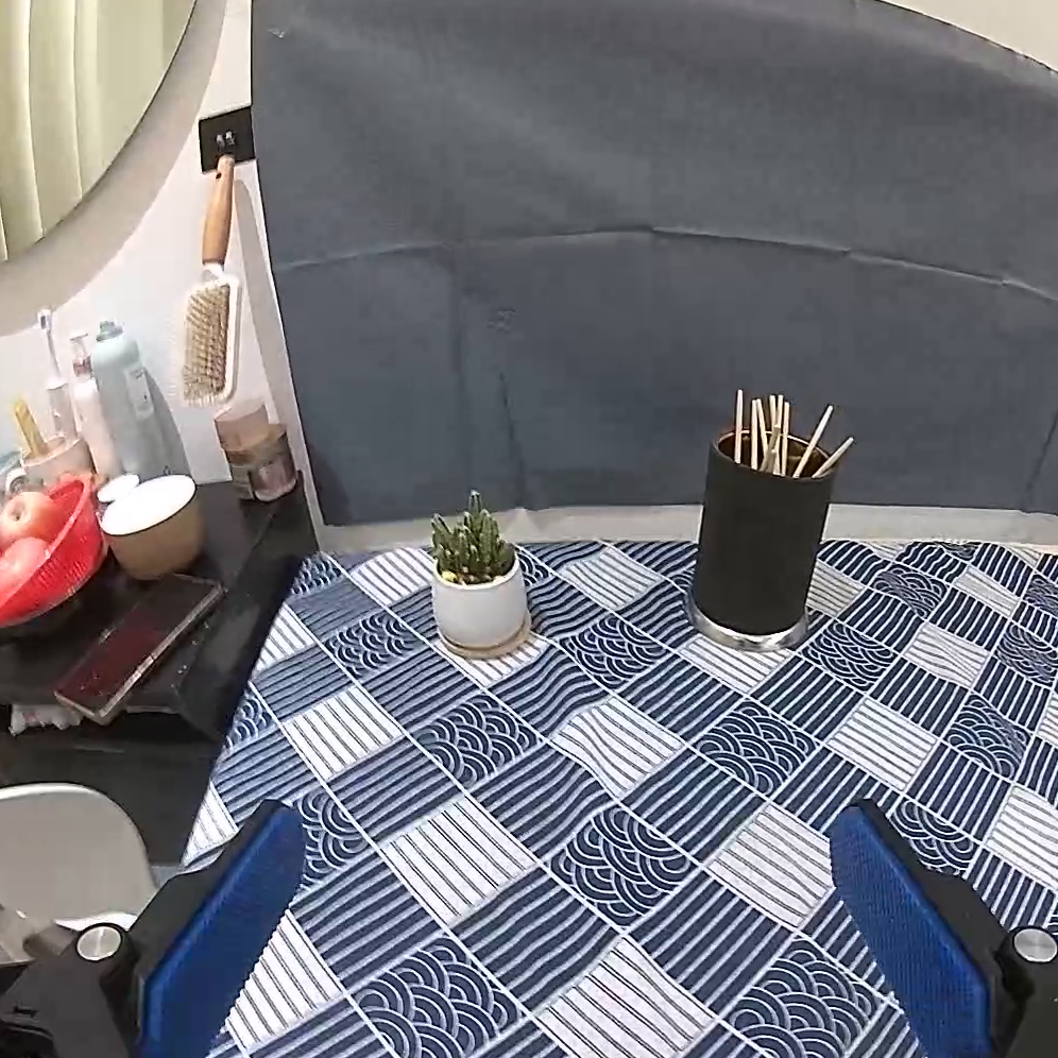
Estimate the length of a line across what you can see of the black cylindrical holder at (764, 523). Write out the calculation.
Actual size ≈ 9.9 cm
Edges: (699, 534), (815, 556)
Apparent size = √((815 − 699)² + (556 − 534)²) = 118 px
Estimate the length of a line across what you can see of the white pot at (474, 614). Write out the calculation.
Actual size ≈ 7.5 cm
Edges: (434, 617), (526, 601)
Apparent size = √((526 − 434)² + (617 − 601)²) = 93 px
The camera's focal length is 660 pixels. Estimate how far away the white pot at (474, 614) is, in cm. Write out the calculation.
Distance = focal length × actual size / apparent size = 660 × 7.5 / 93 = 53.2 cm
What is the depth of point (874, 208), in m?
0.512
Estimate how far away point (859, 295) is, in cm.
57.3
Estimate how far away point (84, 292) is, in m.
0.508
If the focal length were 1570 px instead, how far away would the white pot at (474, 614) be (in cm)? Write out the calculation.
Distance = focal length × actual size / apparent size = 1570 × 7.5 / 93 = 126.6 cm
